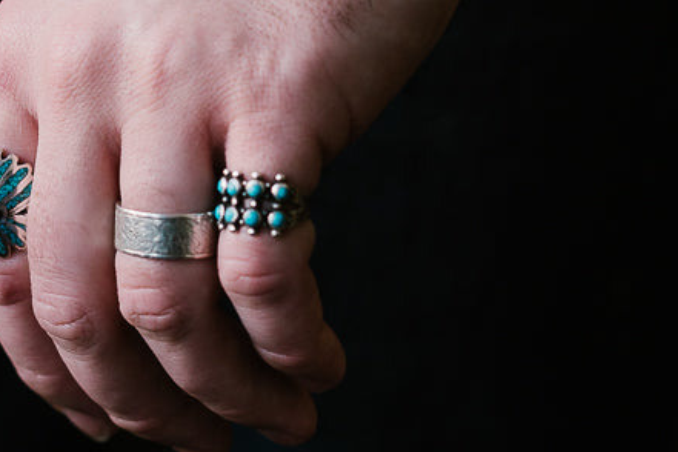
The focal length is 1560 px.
distance camera the wide silver band ring at 165,234
No need to be exact.
=> The distance between the lens and the wide silver band ring at 165,234 is 343mm.
Depth estimate for the turquoise cluster ring at 257,203, please. No need to be exact.
=> The depth of the turquoise cluster ring at 257,203 is 339mm.
Would you say point 268,89 lies more than 800mm from where the camera is?
=> Nope.
Distance from camera to point 254,232: does it exceed 790mm?
=> Nope.
Along the viewing direction, how far away is point 106,180? No need to be exact.
=> Along the camera's viewing axis, point 106,180 is 351mm out.
Tell me the distance between the camera and point 117,223. No need to be exact.
=> Point 117,223 lies at roughly 347mm from the camera.
I need the actual distance from the wide silver band ring at 165,234 to the turquoise cluster ring at 257,203, not the on-screen one. No need to be exact.
=> Going straight from the wide silver band ring at 165,234 to the turquoise cluster ring at 257,203 covers 22mm.
